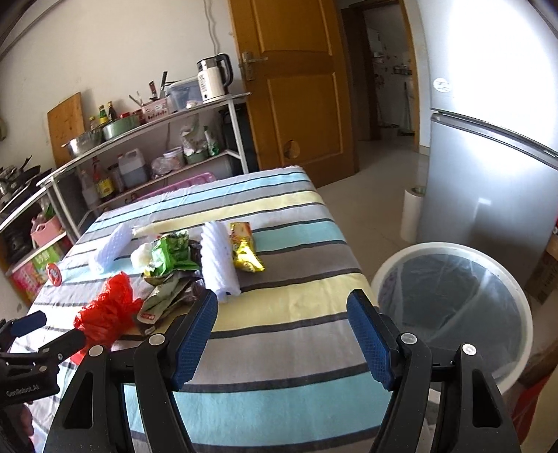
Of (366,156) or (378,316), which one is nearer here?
(378,316)

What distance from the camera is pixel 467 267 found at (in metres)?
0.257

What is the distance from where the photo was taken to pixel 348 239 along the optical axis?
3.514ft

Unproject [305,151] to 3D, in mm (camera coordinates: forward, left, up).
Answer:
(1435, -176, 496)

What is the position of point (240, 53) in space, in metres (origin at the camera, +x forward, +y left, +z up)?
(0.971, 0.213, 0.952)

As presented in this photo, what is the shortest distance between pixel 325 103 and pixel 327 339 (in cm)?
152.2

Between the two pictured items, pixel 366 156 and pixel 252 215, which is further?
pixel 366 156

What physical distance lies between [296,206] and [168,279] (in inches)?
8.42

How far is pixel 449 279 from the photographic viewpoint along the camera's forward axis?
285 mm

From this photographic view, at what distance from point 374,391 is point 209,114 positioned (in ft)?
5.156

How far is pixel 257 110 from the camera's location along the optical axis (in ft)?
3.860

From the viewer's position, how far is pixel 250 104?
1.146m

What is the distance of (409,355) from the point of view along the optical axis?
0.195ft

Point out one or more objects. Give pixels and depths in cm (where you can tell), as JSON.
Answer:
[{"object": "red bag", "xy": [107, 313], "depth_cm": 17.0}, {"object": "white trash bin", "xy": [456, 306], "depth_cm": 28.4}, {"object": "fridge", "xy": [503, 154]}]

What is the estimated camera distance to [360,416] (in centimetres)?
10.2

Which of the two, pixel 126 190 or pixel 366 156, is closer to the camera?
pixel 126 190

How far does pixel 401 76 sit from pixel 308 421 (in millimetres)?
4053

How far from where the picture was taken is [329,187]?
5.227 ft
